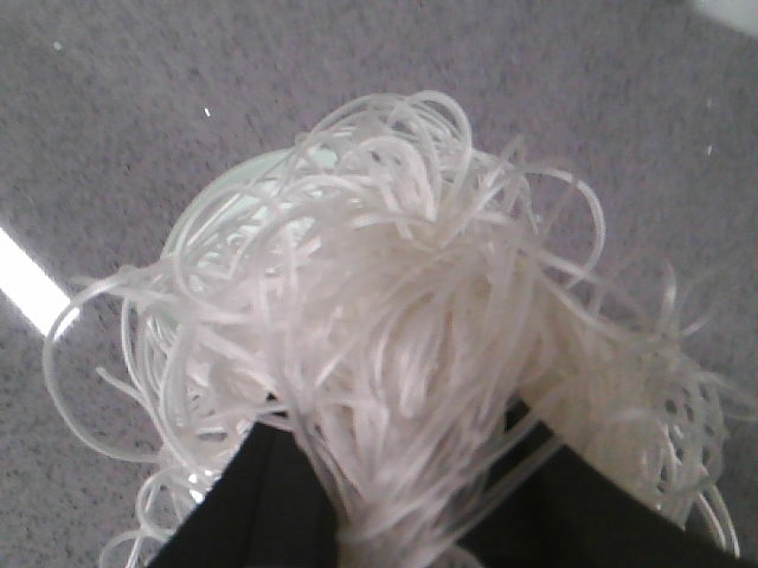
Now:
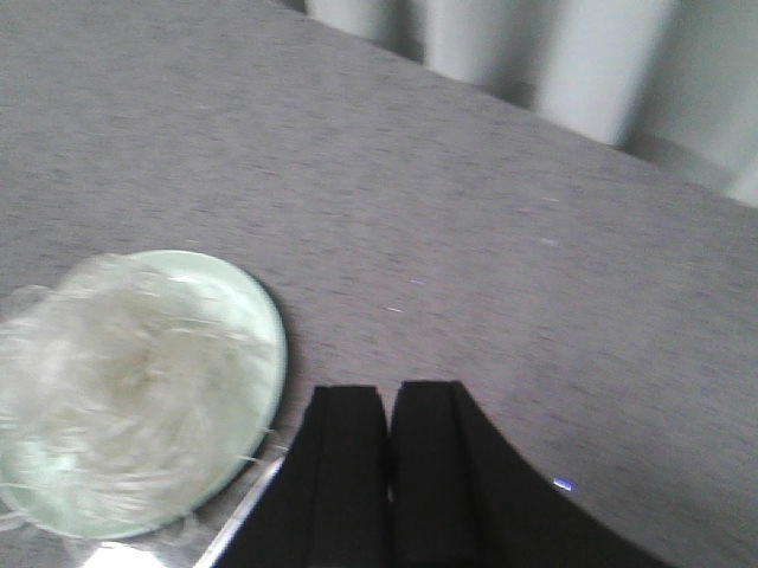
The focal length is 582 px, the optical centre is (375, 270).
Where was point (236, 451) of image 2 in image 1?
hidden
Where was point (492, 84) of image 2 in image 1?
out of view
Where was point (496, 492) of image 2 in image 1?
on the gripper
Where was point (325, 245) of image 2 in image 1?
hidden
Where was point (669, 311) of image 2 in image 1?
out of view
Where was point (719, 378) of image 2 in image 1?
out of view
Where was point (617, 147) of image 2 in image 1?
out of view
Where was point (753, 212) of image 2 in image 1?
out of view
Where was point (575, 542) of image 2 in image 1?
on the gripper
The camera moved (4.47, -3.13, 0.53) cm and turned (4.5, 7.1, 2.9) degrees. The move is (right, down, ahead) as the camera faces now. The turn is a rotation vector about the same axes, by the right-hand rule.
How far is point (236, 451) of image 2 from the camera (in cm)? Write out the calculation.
Same point in image 1: hidden, so can't triangulate
Depth by eye ≈ 34.6 cm
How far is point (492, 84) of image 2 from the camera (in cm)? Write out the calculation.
Same point in image 1: out of view, so can't triangulate
Depth by eye ≈ 48.3 cm
